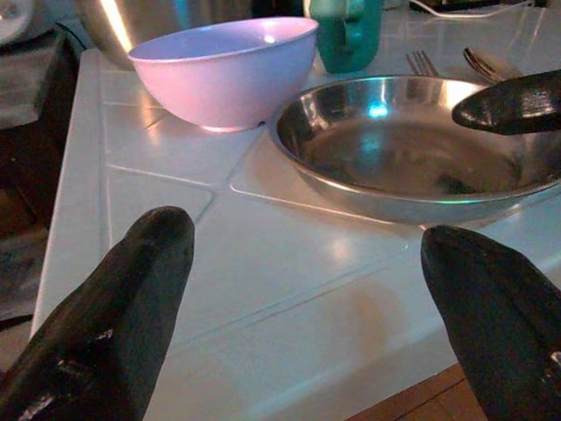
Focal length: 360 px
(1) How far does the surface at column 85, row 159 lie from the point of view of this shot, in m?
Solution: About 0.268 m
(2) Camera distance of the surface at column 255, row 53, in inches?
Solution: About 8.4 in
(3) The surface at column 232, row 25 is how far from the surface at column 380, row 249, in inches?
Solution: About 10.2 in
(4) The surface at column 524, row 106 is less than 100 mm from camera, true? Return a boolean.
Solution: False
